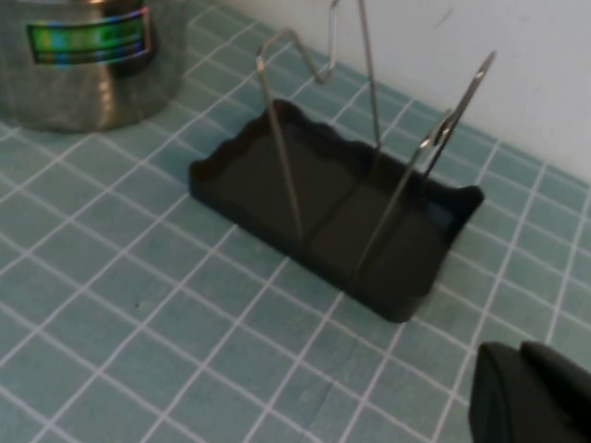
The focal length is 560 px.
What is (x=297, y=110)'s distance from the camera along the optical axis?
497mm

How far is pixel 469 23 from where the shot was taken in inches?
19.84

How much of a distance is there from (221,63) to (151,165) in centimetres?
15.4

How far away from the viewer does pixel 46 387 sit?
0.320 meters

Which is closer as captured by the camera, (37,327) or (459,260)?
(37,327)

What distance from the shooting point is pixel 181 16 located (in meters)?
0.451

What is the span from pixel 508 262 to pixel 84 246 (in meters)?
0.318

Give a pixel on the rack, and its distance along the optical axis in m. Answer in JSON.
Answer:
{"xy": [232, 185], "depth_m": 0.443}

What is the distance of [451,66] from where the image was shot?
21.09 inches

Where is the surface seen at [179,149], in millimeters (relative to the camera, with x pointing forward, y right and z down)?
(456, -93, -68)

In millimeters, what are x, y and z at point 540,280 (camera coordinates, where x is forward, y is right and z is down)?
(439, 192, 36)

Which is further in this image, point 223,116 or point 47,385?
point 223,116

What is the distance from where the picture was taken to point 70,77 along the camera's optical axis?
1.355 ft

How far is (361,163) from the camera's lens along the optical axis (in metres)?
0.480

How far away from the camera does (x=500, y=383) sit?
0.322 feet

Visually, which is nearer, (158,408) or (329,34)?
(158,408)

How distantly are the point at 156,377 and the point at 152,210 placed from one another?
0.130m

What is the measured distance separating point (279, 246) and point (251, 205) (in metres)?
0.050
